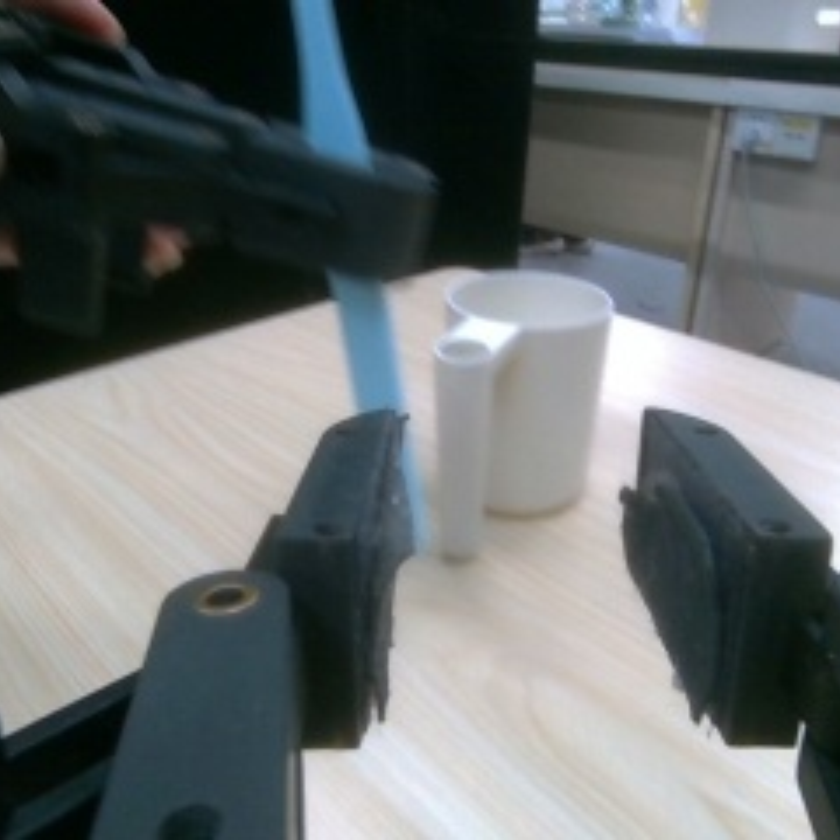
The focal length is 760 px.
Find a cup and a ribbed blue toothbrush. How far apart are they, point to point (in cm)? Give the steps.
Cup: at (519, 344), depth ≈ 30.9 cm
Ribbed blue toothbrush: at (330, 110), depth ≈ 16.8 cm
Difference across the image ≈ 6.7 cm
Depth difference = 30.9 − 16.8 = 14.1 cm
Distance = √(difference across the image² + depth difference²) = √(6.7² + 14.1²) = 15.6 cm
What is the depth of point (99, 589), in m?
0.310
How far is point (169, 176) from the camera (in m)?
0.144
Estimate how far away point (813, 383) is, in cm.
49.1
